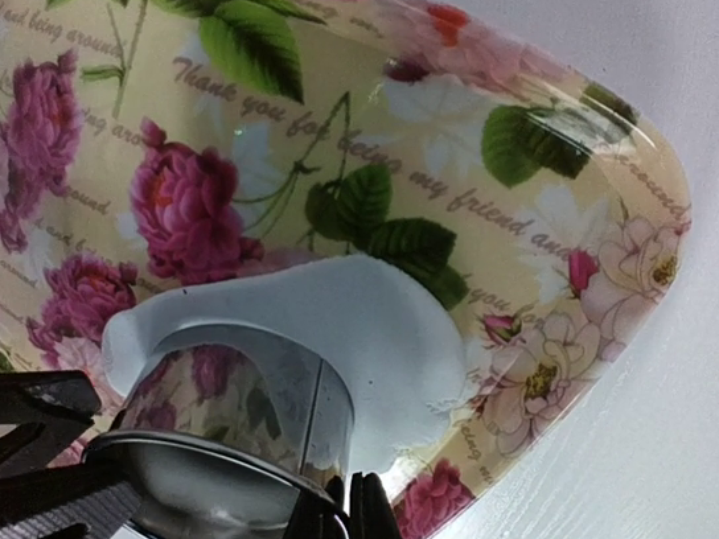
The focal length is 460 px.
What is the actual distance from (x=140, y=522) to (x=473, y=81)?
0.12 metres

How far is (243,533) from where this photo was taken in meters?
0.10

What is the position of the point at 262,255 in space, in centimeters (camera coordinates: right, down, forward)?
(-2.1, -0.3, 9.6)

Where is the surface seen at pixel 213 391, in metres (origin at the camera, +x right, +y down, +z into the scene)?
(-0.029, 0.024, 0.085)

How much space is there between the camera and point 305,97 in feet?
0.26

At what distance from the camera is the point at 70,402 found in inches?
3.73

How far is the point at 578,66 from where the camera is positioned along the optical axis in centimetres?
7.0

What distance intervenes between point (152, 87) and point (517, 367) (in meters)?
0.10

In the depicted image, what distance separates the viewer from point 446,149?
0.261ft

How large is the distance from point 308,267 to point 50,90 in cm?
7.6

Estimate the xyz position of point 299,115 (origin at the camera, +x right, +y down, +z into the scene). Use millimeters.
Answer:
(-11, -29, 81)

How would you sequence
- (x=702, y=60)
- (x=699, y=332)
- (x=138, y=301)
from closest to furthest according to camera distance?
(x=702, y=60)
(x=699, y=332)
(x=138, y=301)

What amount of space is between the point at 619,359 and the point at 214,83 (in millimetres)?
108

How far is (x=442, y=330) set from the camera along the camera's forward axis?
3.75 inches

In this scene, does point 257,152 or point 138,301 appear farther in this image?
point 138,301

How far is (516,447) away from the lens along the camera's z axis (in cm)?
9.3

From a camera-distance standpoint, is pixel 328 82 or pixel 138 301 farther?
pixel 138 301

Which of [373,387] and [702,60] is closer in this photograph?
[702,60]

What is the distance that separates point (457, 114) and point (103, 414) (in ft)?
0.48

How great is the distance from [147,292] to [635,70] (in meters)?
0.12

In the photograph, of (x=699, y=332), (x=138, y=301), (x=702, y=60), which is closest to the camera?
(x=702, y=60)

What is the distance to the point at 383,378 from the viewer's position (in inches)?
3.98

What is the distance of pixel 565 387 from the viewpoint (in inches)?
3.32
